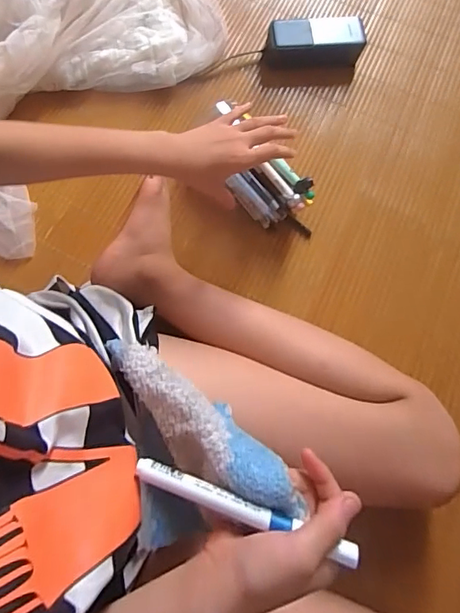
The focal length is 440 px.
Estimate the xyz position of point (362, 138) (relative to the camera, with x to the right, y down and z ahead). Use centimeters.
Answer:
(17.8, -23.5, 58.2)

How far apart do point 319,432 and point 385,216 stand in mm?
280

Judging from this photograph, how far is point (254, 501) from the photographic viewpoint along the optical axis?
32.8 centimetres

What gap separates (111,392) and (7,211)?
12.04 inches

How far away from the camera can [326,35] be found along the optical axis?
0.548 m

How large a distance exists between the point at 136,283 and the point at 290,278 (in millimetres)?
186

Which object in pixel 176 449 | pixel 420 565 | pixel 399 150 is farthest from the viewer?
pixel 399 150

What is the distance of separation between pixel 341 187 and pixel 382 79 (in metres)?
0.187

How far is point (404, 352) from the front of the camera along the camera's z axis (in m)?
0.559

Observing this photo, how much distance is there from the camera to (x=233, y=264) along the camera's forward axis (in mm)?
552

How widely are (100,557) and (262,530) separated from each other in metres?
0.096

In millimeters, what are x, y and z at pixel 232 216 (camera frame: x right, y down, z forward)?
(2, -123, 553)

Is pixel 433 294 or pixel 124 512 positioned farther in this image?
pixel 433 294

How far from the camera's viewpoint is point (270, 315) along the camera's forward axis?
49.0 centimetres

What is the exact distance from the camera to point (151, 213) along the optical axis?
496 mm

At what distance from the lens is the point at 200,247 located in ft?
1.812

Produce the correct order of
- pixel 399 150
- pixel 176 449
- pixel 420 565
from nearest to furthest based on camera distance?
pixel 176 449, pixel 420 565, pixel 399 150

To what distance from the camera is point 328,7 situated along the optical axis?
62.1cm

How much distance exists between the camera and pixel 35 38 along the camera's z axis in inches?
18.56

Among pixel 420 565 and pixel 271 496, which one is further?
pixel 420 565

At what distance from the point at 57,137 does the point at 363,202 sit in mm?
392

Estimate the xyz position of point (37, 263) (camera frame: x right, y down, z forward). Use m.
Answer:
(-0.240, -0.059, 0.528)

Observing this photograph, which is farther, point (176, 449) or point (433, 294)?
point (433, 294)
